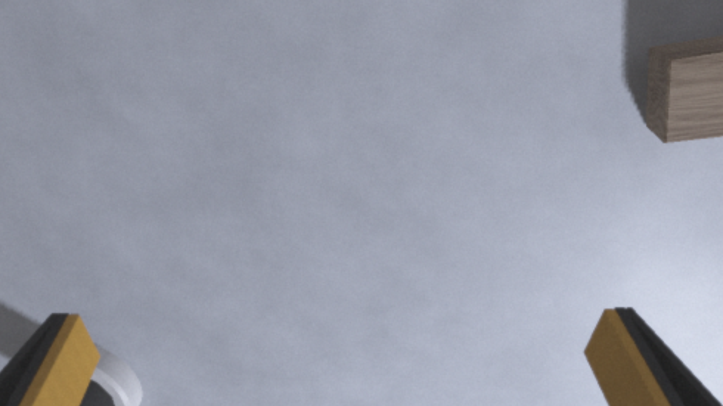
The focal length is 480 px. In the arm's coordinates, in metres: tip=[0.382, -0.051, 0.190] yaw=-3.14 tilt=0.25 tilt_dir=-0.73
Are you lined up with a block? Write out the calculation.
Block: pixel (698, 89)
Spot straight below the gripper: (400, 80)
Gap right in the image ≈ 0.132 m
Gap up in the image ≈ 0.009 m
Image right, in the arm's axes = (cos(yaw), sin(yaw)) = (cos(-3.14), sin(-3.14)) = (-1.000, -0.002)
Image up, in the arm's axes = (-sin(yaw), cos(yaw)) = (0.002, -1.000)
Move = gap right * image right + gap up * image up = 0.132 * (-1.000, -0.002) + 0.009 * (0.002, -1.000) = (-0.132, -0.009) m
Target = tip + move = (0.382, -0.051) + (-0.132, -0.009) = (0.250, -0.060) m
Length of the move = sqrt((-0.132)^2 + (-0.009)^2) = 0.132 m
Lined up (within 0.02 m)? 0.132 >= 0.02, so no
